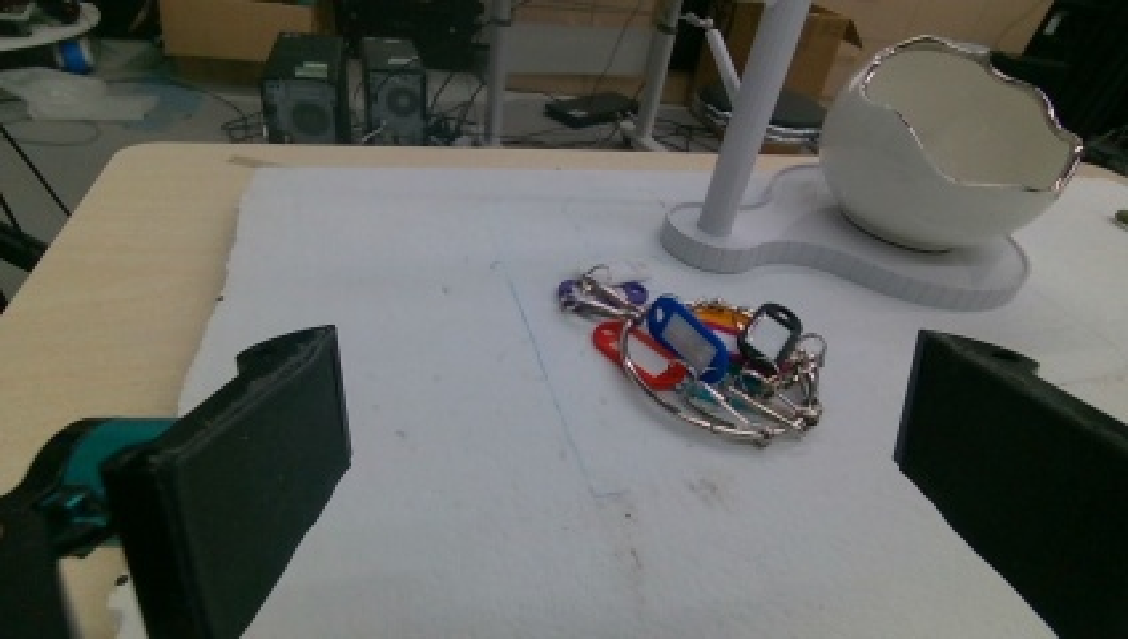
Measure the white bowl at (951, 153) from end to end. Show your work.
True size: about 12.6 cm
Opposite edges: (861, 72), (1017, 228)
Apparent size = sqrt((1017 - 861)^2 + (228 - 72)^2) = 221 px
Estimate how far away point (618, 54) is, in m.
2.096
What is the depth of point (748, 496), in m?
0.210
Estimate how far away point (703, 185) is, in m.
0.422
